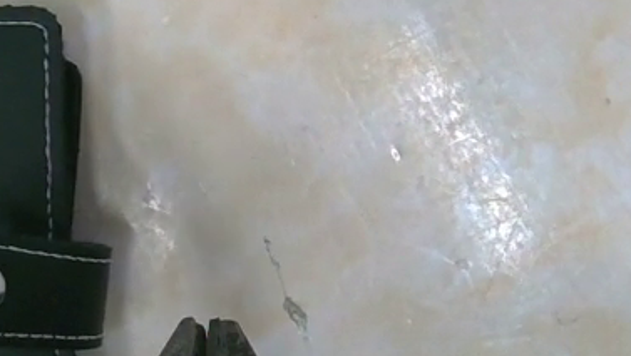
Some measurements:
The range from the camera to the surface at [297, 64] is 0.162 metres.
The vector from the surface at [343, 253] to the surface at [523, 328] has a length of 0.044 metres.
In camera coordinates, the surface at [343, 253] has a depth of 0.164 metres.
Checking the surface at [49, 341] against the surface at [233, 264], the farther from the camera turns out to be the surface at [233, 264].
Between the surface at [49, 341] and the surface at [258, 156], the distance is 0.060 metres.
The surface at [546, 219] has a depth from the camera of 0.166 metres.
